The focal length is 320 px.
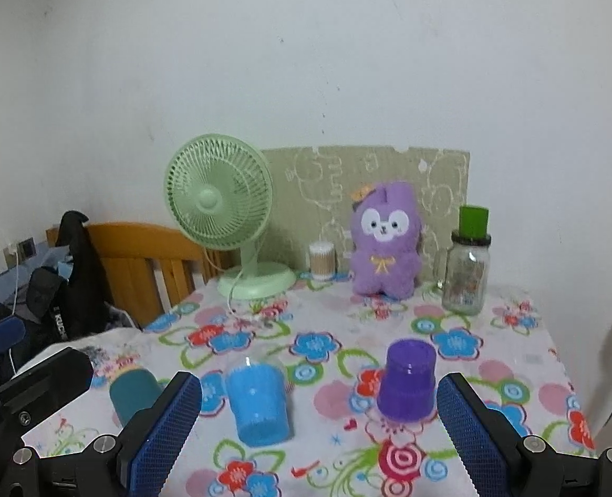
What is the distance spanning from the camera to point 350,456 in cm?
27.1

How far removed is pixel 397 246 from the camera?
0.580 m

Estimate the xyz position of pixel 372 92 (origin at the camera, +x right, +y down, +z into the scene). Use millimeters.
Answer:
(131, -324, 599)

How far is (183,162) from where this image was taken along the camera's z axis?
1.793 feet

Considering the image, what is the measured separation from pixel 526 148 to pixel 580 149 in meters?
0.133

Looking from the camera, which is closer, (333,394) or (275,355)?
(333,394)

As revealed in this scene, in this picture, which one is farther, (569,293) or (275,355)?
(569,293)

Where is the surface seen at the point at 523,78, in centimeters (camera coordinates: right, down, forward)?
(42.5, -36.1, 47.5)

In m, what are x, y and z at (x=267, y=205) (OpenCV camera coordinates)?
(-0.068, -0.076, 0.560)

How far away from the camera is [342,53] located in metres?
0.591

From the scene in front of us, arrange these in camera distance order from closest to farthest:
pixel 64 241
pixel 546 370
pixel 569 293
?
pixel 546 370, pixel 569 293, pixel 64 241

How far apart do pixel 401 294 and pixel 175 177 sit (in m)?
0.481

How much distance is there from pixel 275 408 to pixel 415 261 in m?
0.408

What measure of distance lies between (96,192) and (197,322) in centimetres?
73.5

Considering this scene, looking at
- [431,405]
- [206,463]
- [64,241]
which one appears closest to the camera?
[206,463]

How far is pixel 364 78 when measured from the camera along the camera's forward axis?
59.5 centimetres

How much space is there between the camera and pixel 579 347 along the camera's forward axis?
0.561 meters

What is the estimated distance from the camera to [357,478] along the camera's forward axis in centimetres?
24.4

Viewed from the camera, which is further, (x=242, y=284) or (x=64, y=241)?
(x=64, y=241)

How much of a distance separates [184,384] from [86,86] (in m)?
1.211

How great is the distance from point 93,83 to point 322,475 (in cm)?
122.2

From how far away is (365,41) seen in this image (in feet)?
1.858

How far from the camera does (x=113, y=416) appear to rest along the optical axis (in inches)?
12.70
